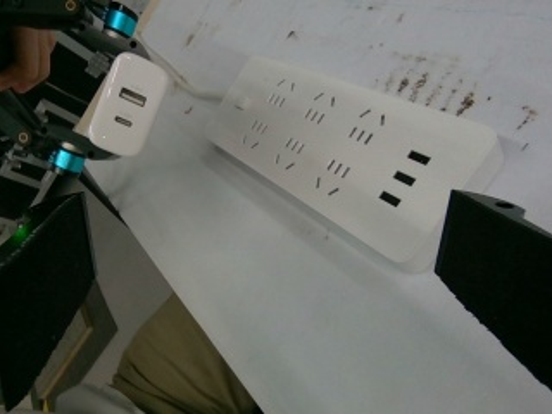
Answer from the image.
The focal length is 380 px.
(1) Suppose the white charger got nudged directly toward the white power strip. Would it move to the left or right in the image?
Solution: right
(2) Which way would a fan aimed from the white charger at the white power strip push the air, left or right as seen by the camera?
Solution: right
